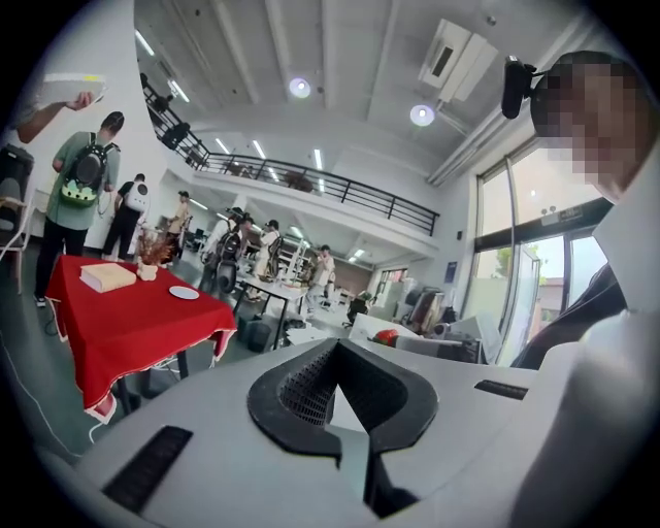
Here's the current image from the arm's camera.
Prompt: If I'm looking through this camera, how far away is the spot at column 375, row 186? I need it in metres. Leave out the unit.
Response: 3.84

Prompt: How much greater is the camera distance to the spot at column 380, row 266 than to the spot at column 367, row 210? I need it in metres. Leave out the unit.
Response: 1.77

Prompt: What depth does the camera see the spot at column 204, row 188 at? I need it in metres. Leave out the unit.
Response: 3.78

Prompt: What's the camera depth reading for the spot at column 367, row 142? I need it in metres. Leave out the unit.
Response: 3.76

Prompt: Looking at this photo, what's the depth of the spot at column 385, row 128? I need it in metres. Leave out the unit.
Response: 3.57

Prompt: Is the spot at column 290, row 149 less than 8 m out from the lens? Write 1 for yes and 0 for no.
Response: 1

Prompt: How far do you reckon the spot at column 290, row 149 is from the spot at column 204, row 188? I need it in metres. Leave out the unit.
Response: 2.93

